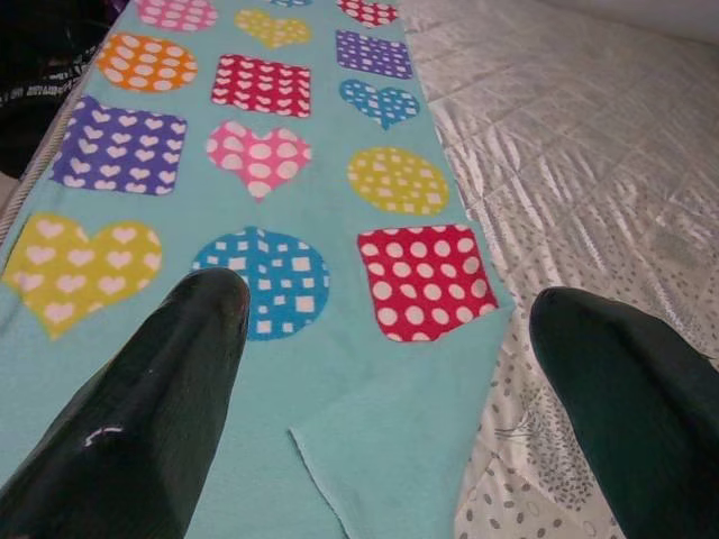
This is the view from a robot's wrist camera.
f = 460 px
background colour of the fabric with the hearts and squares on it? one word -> turquoise
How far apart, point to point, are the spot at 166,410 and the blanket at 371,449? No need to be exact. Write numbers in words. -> thirty centimetres
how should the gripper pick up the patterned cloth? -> pinch a folded edge and lift gently
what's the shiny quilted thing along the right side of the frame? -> a quilted mattress or bed cover
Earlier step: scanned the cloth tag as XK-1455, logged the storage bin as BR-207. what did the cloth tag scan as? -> XK-1455
